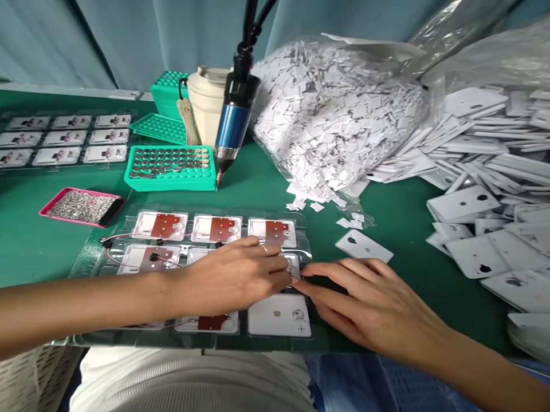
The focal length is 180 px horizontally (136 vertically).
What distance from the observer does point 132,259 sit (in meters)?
0.191

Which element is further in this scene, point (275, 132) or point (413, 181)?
point (413, 181)

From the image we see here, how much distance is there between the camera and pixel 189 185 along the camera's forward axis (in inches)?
10.03

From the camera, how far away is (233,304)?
0.152 m

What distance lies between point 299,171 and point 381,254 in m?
0.203

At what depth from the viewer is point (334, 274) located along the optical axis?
8.39 inches

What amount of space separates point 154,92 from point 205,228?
0.371 meters

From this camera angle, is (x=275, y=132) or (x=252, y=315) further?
(x=275, y=132)

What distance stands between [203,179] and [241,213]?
9.2cm

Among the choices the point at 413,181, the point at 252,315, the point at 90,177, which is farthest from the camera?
the point at 413,181

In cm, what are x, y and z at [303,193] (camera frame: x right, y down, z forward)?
(4.5, -2.8, 34.5)

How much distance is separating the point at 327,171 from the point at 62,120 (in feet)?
1.760

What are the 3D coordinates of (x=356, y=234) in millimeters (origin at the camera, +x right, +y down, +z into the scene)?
(118, 59, 324)

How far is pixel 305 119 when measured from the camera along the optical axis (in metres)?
0.303

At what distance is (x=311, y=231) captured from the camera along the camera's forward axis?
308 millimetres

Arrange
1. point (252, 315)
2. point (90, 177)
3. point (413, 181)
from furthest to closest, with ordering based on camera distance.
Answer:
point (413, 181) > point (90, 177) > point (252, 315)

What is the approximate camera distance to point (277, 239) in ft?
0.895

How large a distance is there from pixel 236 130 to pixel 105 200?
9.25 inches

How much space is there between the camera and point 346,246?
0.310 meters

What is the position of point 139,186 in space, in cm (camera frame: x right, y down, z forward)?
(-19.8, -3.9, 22.8)

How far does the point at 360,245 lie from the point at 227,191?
0.759 ft

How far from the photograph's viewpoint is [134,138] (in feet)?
0.984
